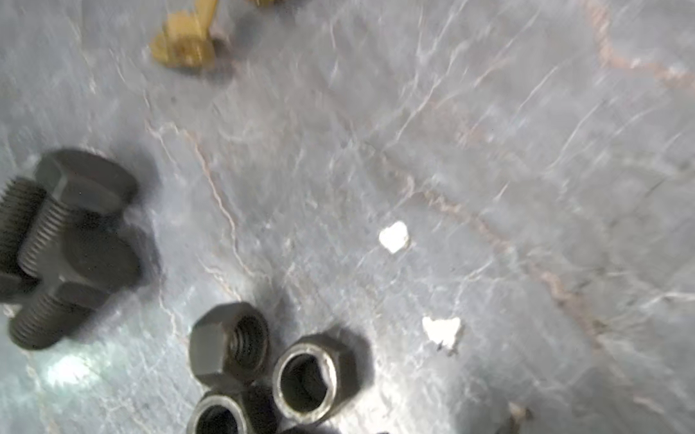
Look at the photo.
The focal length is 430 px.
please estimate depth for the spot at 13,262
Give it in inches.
~7.1 inches
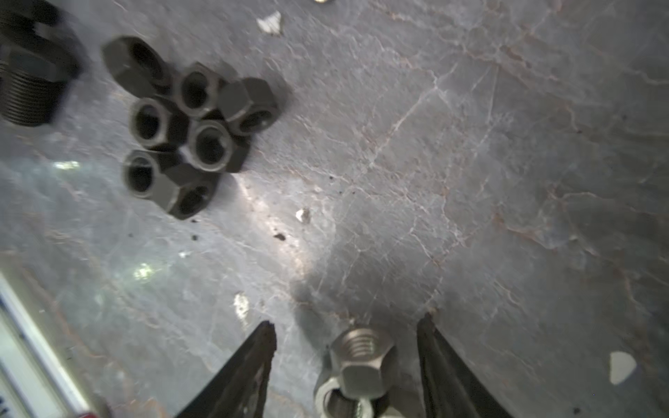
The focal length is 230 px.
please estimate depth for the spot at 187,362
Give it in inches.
~4.9 inches
